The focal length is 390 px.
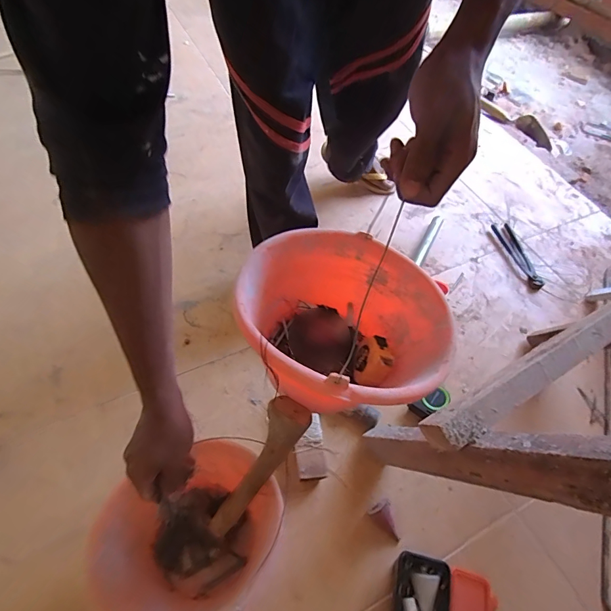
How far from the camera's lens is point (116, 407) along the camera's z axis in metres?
0.74

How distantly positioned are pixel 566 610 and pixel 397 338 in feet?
1.81

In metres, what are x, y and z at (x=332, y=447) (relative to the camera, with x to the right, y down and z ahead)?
(0.051, 0.275, 0.758)

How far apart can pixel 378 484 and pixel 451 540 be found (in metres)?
0.15

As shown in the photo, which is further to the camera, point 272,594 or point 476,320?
point 476,320

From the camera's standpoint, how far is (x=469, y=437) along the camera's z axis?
0.47 meters

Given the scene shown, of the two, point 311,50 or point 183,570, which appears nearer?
point 311,50

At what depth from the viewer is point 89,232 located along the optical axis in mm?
293

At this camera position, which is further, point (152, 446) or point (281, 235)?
point (281, 235)

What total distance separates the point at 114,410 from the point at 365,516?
493 mm

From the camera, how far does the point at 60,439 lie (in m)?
0.69

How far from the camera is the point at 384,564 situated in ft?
2.10

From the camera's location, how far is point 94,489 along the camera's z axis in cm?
65.9

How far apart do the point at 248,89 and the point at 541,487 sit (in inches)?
21.66

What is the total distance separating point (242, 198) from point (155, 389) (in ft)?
2.62

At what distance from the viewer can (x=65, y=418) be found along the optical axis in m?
0.71

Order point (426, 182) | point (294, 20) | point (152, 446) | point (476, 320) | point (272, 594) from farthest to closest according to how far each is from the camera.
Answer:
point (476, 320) > point (272, 594) > point (294, 20) > point (152, 446) > point (426, 182)

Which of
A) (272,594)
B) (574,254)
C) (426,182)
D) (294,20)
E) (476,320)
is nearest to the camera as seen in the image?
(426,182)

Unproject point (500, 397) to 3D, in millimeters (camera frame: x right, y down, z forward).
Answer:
(245, 115, 494)

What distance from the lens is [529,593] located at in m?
0.65

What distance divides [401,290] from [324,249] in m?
0.12

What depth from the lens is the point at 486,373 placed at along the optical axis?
2.790 ft

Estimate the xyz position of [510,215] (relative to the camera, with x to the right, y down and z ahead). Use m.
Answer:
(0.579, -0.255, 1.109)
